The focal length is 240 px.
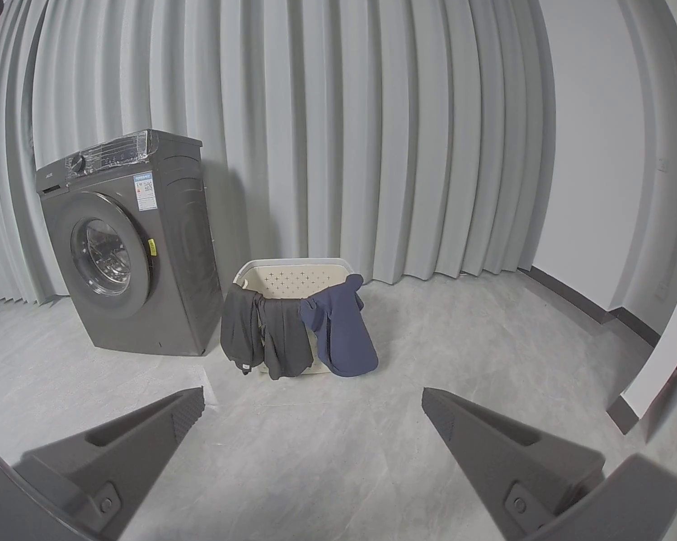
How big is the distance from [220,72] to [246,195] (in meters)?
0.67

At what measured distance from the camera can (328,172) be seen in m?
1.11

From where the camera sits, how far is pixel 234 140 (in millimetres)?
995

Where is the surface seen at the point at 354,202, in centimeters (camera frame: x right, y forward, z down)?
(9.0, 124.3, -36.0)

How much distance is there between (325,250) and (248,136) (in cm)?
70.4

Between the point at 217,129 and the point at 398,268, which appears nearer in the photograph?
the point at 217,129

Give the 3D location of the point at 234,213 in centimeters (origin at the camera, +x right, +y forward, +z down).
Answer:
(-55.0, 117.1, -31.1)

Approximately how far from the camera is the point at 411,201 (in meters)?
1.33

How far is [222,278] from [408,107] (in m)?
1.35

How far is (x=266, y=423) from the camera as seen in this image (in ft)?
1.97

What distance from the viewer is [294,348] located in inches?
26.17

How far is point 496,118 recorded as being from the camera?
114.4 centimetres

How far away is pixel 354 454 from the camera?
0.54 metres

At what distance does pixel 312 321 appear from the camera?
0.64 m

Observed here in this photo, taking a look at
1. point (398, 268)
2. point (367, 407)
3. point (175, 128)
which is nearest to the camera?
point (367, 407)

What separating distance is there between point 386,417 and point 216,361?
0.65m

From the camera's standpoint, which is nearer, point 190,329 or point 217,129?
point 190,329

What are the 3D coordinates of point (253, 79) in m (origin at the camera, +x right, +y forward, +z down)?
(-0.380, 0.893, -0.923)

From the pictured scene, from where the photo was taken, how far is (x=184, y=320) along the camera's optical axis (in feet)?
2.37

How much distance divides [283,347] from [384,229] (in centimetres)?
92.5

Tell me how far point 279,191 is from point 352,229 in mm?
446

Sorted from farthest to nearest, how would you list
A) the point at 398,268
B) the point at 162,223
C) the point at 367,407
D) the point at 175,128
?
the point at 398,268
the point at 175,128
the point at 367,407
the point at 162,223

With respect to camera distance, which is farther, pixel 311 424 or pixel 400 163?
pixel 400 163
